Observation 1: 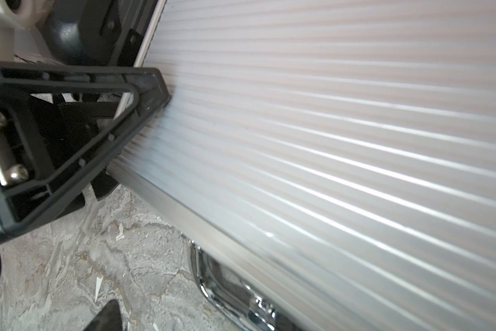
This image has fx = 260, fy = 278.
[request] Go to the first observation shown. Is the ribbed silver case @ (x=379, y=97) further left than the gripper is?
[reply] No.
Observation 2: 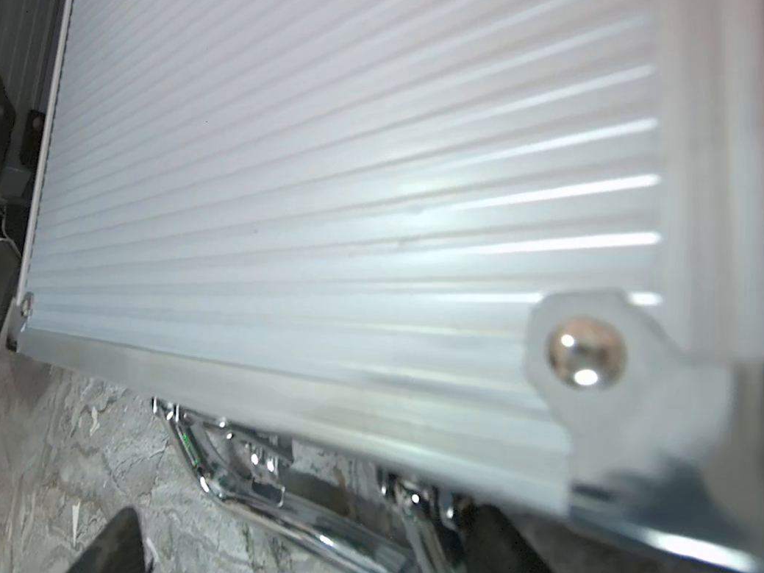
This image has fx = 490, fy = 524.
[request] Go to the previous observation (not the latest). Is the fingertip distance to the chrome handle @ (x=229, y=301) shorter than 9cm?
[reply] Yes.
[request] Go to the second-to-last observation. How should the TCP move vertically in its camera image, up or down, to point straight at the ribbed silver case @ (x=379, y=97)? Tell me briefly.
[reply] Nudge it up.
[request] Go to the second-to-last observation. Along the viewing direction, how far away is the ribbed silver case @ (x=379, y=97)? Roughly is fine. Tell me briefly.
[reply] Somewhere near 7cm.
